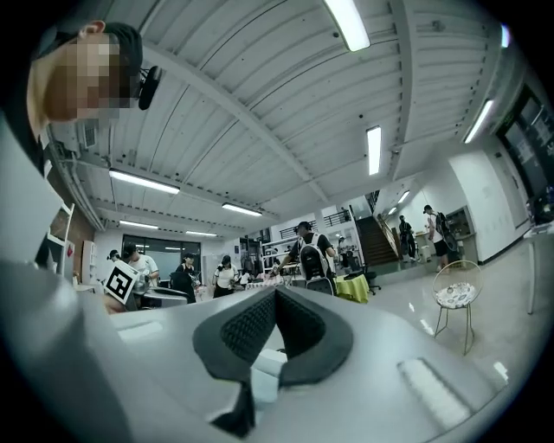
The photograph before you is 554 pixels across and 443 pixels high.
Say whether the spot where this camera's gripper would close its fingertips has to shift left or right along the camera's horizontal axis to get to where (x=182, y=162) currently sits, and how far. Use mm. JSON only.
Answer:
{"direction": "left", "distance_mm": 1600}

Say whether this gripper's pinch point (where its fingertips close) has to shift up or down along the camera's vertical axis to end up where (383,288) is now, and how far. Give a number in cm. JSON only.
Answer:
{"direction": "down", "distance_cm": 163.2}

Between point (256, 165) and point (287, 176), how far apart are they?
78.3 centimetres

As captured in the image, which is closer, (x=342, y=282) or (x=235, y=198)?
(x=342, y=282)

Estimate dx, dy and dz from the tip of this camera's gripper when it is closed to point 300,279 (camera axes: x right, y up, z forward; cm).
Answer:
(75.7, -172.9, 363.6)

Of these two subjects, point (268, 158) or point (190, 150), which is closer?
point (190, 150)

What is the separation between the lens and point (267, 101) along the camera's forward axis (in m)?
1.233

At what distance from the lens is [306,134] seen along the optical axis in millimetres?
1766

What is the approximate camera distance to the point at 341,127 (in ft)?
5.376

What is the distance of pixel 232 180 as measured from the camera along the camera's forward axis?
8.520 ft

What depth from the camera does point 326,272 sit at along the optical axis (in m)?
1.482

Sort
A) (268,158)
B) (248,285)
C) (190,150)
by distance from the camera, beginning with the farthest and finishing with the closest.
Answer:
(248,285) → (268,158) → (190,150)

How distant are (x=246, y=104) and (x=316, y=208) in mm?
3559

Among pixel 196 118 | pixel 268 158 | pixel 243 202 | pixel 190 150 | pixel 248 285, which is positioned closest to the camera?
pixel 196 118

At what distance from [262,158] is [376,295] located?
3.760m

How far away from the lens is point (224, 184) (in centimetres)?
268.1

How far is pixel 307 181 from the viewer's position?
8.800 ft

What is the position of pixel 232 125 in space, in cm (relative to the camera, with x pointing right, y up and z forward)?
(-58.5, 128.2, 147.2)

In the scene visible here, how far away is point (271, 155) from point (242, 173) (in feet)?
2.275

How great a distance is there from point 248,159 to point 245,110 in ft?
3.130

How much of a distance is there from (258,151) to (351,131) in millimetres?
1586

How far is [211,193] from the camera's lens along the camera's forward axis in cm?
283.9

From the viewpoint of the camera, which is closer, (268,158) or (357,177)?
(268,158)

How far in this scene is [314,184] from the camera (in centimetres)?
290.9

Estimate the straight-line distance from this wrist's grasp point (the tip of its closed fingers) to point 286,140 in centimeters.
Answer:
217.7

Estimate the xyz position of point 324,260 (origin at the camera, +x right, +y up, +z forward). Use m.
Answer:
(0.584, -0.470, 1.501)

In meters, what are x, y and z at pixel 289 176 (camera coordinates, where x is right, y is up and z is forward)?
(0.296, 0.984, 2.785)
